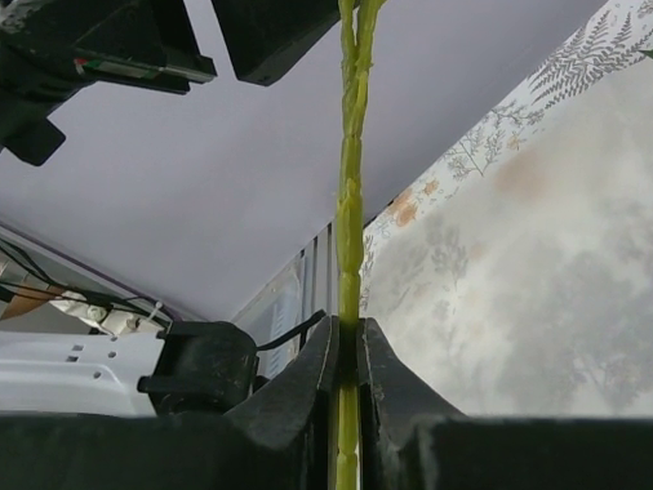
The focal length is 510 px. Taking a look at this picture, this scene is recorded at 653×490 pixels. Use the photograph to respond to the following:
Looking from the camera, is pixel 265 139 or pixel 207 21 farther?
pixel 265 139

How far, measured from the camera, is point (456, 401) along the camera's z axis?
33.5 centimetres

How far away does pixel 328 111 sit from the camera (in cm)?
59.8

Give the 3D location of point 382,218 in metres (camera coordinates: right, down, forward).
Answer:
(0.064, -0.030, 0.576)

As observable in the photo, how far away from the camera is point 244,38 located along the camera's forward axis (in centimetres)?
21.4

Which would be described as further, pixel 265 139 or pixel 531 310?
pixel 265 139

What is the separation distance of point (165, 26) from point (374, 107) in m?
0.394

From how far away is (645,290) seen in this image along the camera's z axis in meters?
0.267

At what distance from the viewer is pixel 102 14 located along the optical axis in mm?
151

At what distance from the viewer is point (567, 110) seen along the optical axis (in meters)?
0.408

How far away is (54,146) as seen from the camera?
0.898 feet

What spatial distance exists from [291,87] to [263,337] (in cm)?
31.2

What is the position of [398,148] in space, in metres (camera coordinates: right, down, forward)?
(0.088, -0.117, 0.621)

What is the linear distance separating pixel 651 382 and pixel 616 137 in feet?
0.606

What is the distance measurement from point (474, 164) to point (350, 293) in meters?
0.381

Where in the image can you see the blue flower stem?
(347, 145)

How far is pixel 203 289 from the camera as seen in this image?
30.26 inches

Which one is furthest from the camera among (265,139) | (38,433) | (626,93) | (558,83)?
(265,139)
